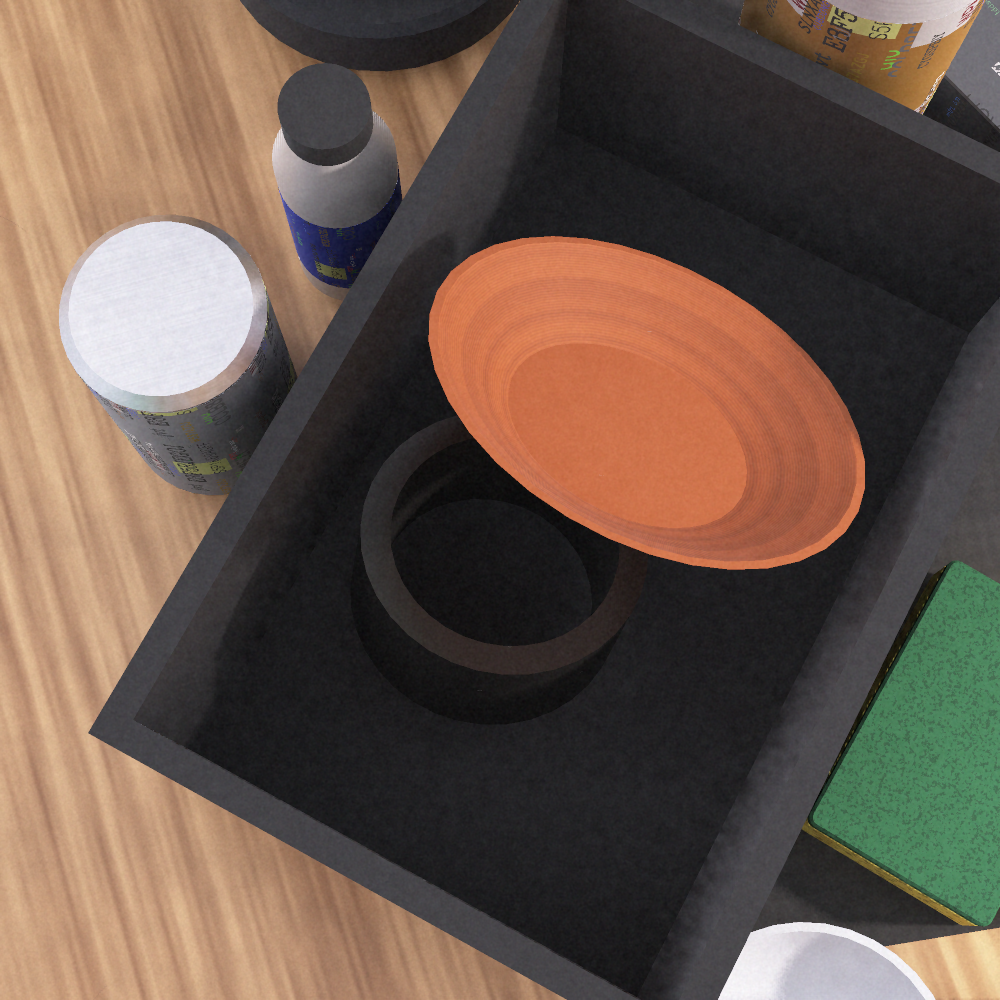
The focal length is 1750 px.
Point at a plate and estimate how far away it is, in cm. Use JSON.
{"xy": [646, 402], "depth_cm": 56.5}
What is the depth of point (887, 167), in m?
0.591
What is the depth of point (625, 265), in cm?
58.7
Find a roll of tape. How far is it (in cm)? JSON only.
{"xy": [450, 657], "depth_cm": 55.2}
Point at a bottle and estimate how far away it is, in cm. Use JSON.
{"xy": [334, 173], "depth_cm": 57.7}
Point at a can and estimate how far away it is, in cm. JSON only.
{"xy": [178, 346], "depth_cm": 54.8}
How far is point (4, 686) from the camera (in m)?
0.645
